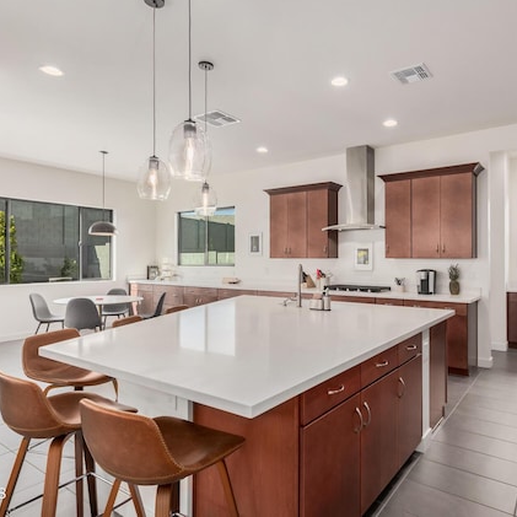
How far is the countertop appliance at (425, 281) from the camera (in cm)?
493.4
